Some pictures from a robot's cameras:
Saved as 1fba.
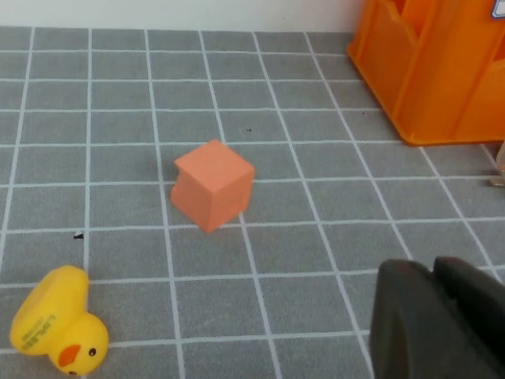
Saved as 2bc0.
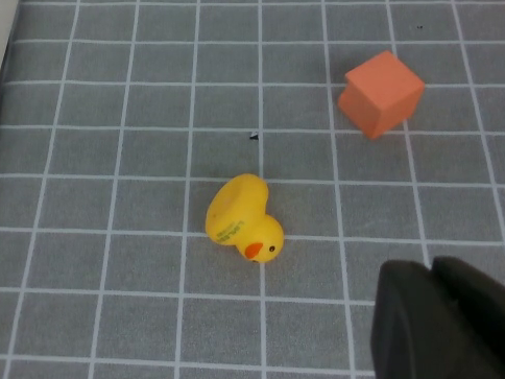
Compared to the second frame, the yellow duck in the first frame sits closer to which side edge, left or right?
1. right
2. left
2
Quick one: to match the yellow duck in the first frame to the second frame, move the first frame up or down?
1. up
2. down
1
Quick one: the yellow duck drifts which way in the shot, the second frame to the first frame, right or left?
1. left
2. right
1
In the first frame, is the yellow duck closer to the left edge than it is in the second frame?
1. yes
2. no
1
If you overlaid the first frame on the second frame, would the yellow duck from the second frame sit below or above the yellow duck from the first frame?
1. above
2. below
1
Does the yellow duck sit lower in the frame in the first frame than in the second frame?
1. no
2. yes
2
